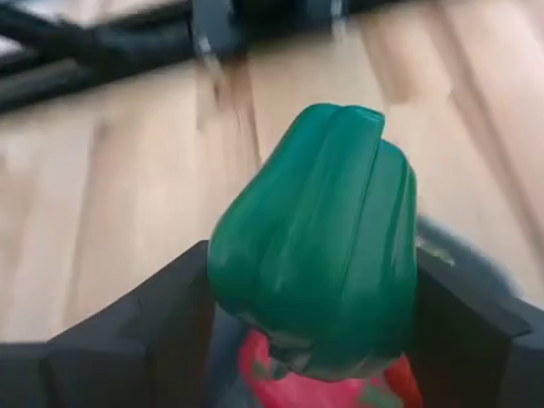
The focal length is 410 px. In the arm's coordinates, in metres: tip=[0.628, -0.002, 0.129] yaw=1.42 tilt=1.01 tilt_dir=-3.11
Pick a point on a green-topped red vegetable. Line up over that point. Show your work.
Green-topped red vegetable: pixel (316, 246)
Where the gripper would land: (305, 253)
Gap right in the picture ≈ 0.008 m
Gap up in the picture ≈ -0.015 m
Picture right, in the arm's axes = (cos(yaw), sin(yaw)) = (cos(1.42), sin(1.42)) = (0.150, 0.989)
Picture up, in the arm's axes = (-sin(yaw), cos(yaw)) = (-0.989, 0.150)
Move = gap right × picture right + gap up × picture up = 0.008 × (0.150, 0.989) + (-0.015) × (-0.989, 0.150) = (0.016, 0.006) m
Goal = tip + move = (0.628, -0.002) + (0.016, 0.006) = (0.644, 0.004) m
Length of the move = √(0.016² + 0.006²) = 0.017 m
Lined up to begin with (within 0.02 m)? 0.017 < 0.02, so yes
